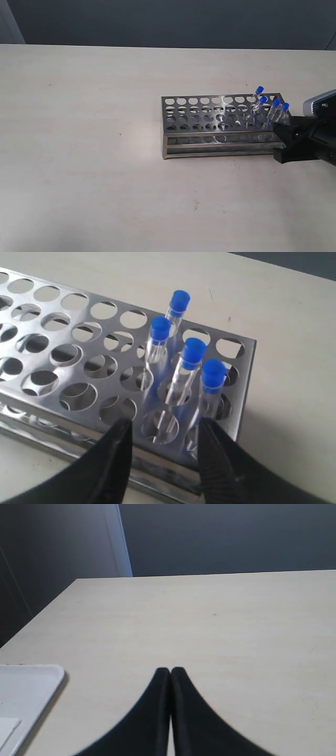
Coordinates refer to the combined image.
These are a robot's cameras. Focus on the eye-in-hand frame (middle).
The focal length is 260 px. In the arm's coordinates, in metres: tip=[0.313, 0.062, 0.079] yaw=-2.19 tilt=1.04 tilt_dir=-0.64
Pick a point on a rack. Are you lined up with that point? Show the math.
Rack: at (62, 341)
Spot straight below the gripper: (163, 453)
Error right in the picture ≈ -0.070 m
Error up in the picture ≈ 0.074 m
Picture right, in the arm's axes = (cos(yaw), sin(yaw)) = (cos(-2.19), sin(-2.19)) = (-0.580, -0.814)
Picture up, in the arm's axes = (-sin(yaw), cos(yaw)) = (0.814, -0.580)
Move = error right * picture right + error up * picture up = -0.070 * (-0.580, -0.814) + 0.074 * (0.814, -0.580) = (0.101, 0.014) m
Goal = tip + move = (0.313, 0.062) + (0.101, 0.014) = (0.414, 0.076) m
Length of the move = sqrt(0.101^2 + 0.014^2) = 0.102 m
Lined up (within 0.02 m)? 0.102 >= 0.02, so no
